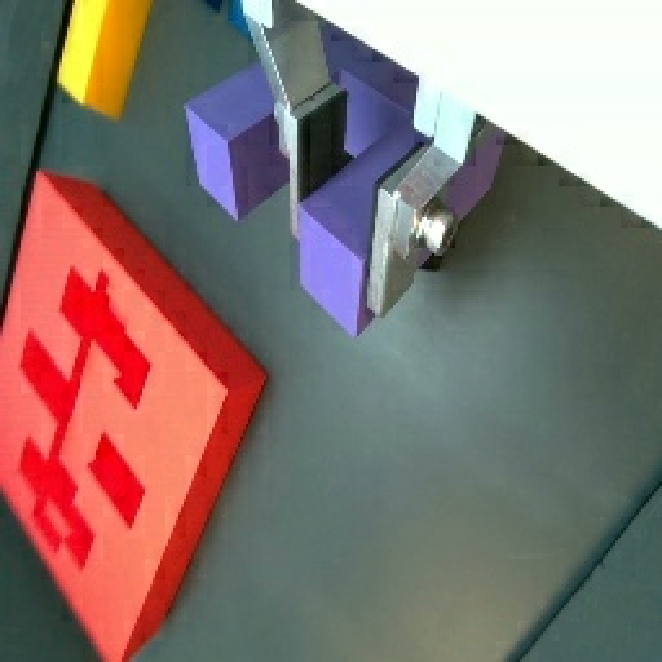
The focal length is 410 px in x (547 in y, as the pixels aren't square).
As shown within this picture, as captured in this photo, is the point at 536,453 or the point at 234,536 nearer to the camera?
the point at 536,453

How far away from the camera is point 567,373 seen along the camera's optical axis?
23.3 cm

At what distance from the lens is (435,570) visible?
0.273 meters

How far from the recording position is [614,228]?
0.219 m

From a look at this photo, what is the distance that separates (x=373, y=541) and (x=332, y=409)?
0.077 m

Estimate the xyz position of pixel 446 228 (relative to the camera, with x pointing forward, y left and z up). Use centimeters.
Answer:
(11.3, -3.4, 2.2)

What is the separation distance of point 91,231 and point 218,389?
149mm

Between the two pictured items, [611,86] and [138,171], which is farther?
[138,171]

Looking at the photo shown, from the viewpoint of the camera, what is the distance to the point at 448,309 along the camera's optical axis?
0.258m

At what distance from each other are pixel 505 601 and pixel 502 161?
205 mm

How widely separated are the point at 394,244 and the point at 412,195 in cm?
1.3

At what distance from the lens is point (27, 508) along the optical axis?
0.376 m

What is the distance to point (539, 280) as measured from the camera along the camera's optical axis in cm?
23.6

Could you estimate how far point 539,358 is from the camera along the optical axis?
0.782 ft

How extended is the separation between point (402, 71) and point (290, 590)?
28.8 cm

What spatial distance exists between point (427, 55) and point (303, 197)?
3.26 inches

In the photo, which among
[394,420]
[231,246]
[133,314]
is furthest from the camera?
[231,246]

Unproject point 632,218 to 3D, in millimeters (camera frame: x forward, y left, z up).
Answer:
(215, -166, 47)

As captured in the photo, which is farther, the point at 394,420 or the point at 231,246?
the point at 231,246

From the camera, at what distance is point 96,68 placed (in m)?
0.332

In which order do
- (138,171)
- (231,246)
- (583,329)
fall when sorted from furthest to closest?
(138,171)
(231,246)
(583,329)

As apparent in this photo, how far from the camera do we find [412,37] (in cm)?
7.6

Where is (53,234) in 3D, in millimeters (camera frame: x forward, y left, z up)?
(334, 225, 62)
